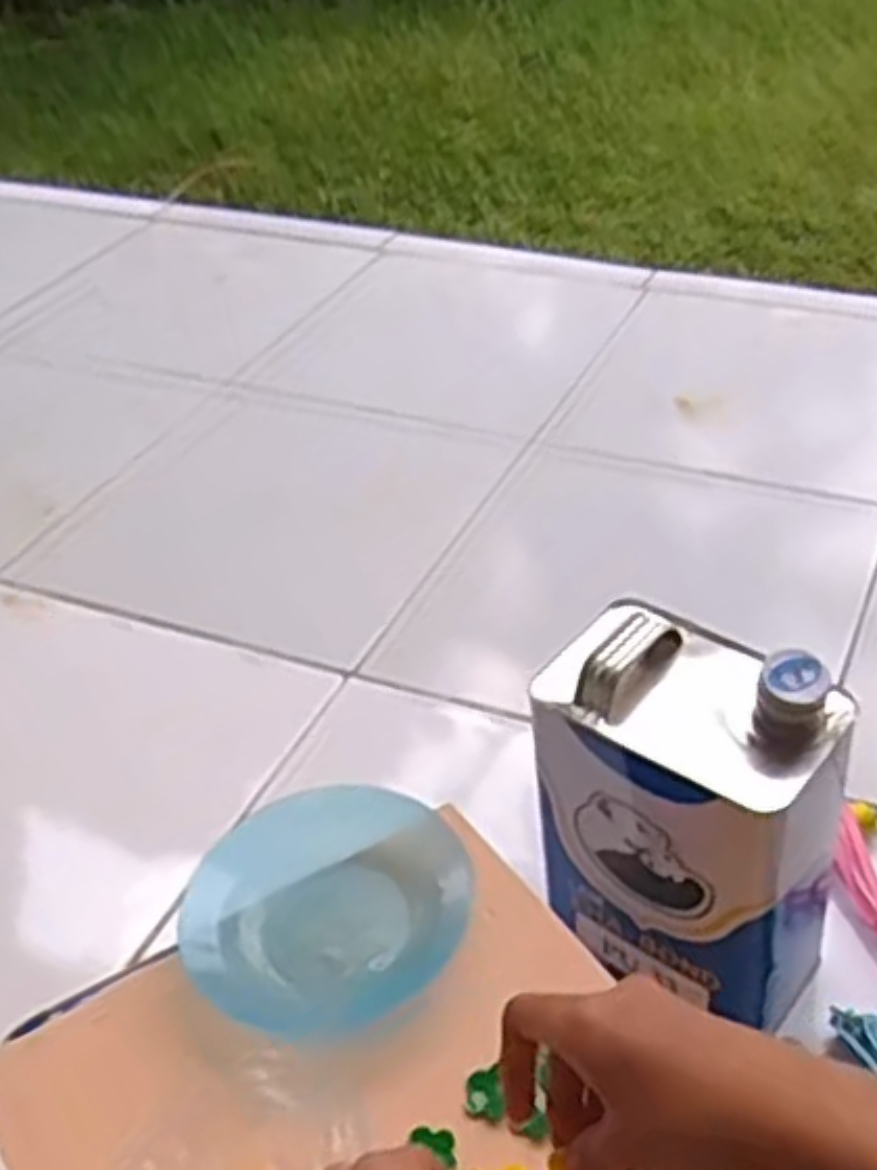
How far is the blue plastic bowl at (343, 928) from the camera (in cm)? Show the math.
Edges: (179, 911), (470, 911)
True size ≈ 13.5 cm
Apparent size = 470 − 179 = 291 px
Focal length ≈ 1230 px
Depth = focal length × true size / apparent size = 1230 × 13.5 / 291 = 57.1 cm
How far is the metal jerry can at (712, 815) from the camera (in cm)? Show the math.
Edges: (691, 621), (694, 1003)
True size ≈ 23.3 cm
Apparent size = √((694 − 691)² + (1003 − 621)²) = 382 px
Depth = focal length × true size / apparent size = 1230 × 23.3 / 382 = 75.0 cm
